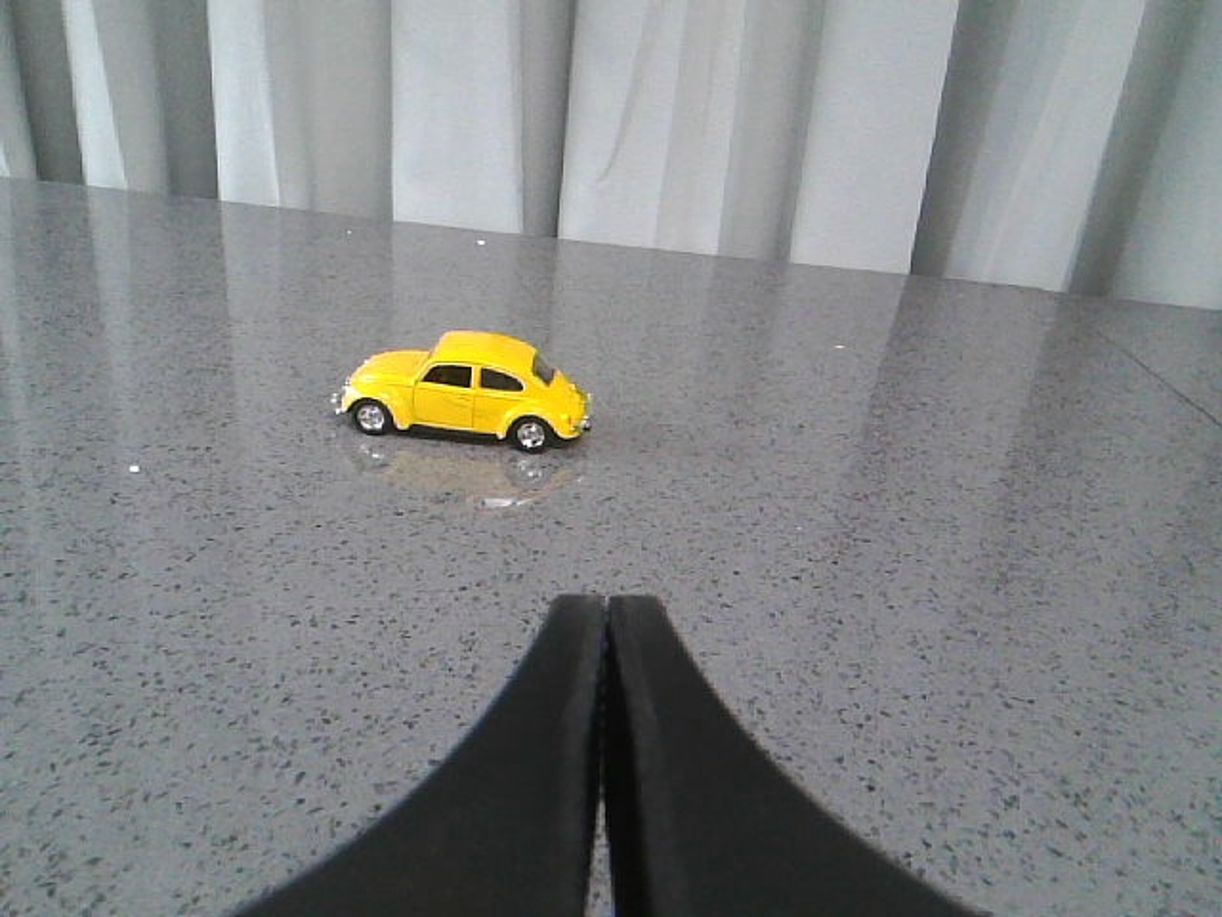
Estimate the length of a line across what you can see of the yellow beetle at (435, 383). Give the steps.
Physical span: about 10.3 cm
Endpoints: (352, 374), (588, 400)
Apparent span = sqrt((588 - 352)^2 + (400 - 374)^2) = 237 px
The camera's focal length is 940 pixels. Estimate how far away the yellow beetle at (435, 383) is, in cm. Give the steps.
Distance = focal length * physical span / apparent span = 940 * 10.3 / 237 = 40.9 cm
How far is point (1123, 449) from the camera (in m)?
0.472
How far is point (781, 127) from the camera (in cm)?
70.2
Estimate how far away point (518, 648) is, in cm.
28.7
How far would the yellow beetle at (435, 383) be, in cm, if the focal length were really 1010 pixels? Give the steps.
Distance = focal length * physical span / apparent span = 1010 * 10.3 / 237 = 43.9 cm
